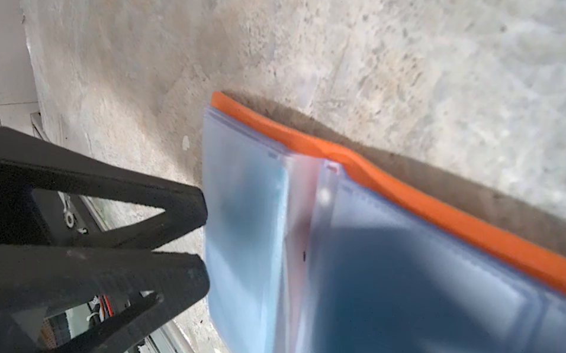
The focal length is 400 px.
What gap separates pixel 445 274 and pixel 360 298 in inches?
1.08

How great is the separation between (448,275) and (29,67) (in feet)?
2.057

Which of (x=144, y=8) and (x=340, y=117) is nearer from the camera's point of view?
(x=340, y=117)

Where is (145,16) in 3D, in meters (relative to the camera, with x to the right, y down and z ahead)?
(-0.071, -0.076, 0.210)

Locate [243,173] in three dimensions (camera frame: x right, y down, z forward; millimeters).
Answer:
(-14, 0, 143)

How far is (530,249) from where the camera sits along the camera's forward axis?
0.078 meters

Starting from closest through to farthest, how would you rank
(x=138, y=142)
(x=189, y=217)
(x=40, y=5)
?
1. (x=189, y=217)
2. (x=138, y=142)
3. (x=40, y=5)

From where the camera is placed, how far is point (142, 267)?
0.365 feet

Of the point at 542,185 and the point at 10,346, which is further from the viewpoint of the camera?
the point at 10,346

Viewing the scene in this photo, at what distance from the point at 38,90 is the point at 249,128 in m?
0.472

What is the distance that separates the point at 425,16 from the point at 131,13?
7.17 inches

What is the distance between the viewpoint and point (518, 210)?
0.269 feet

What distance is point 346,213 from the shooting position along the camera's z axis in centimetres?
10.7

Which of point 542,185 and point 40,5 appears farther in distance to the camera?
point 40,5

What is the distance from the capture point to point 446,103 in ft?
0.298

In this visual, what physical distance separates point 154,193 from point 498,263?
0.110 m

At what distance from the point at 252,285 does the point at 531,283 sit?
3.75 inches

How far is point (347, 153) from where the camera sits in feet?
0.367

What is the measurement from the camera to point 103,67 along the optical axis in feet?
0.920

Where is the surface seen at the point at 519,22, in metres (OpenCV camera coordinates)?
(0.044, -0.027, 0.077)

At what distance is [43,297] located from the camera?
0.100 m

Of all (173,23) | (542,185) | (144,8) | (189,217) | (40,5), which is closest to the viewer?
(542,185)

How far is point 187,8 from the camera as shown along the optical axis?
174 millimetres
